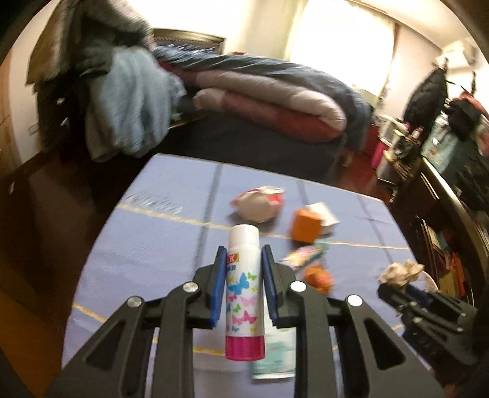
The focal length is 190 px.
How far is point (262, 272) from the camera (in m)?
0.11
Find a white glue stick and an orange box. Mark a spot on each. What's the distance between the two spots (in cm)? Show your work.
White glue stick: at (245, 328), depth ~ 8.5 cm
Orange box: at (306, 227), depth ~ 23.7 cm
Gap in the image plane ~ 8.8 cm
Depth gap = 23.7 - 8.5 = 15.2 cm
Distance = sqrt(gap in the image plane**2 + depth gap**2) = sqrt(8.8**2 + 15.2**2) = 17.6 cm
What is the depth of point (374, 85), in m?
1.92
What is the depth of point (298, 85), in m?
0.48
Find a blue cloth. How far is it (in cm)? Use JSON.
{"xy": [133, 101], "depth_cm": 38.9}
